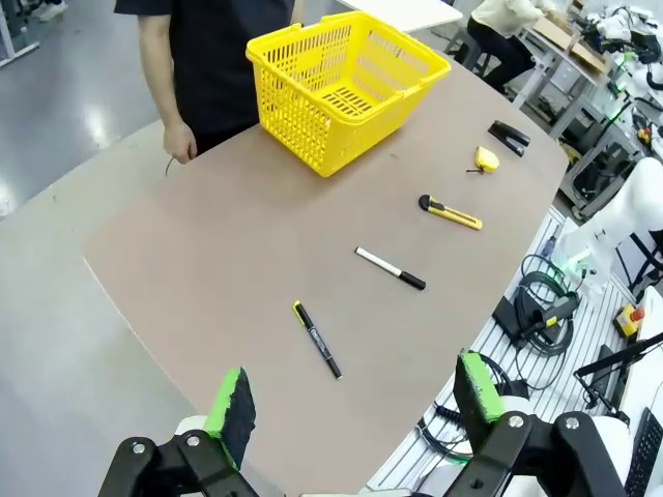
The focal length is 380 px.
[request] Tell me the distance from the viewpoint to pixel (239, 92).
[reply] About 820 mm from the camera.
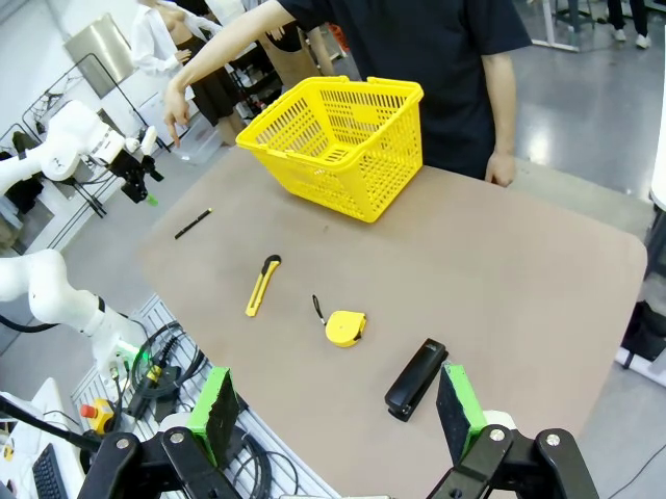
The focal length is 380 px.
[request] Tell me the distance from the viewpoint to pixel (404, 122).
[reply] About 639 mm from the camera.
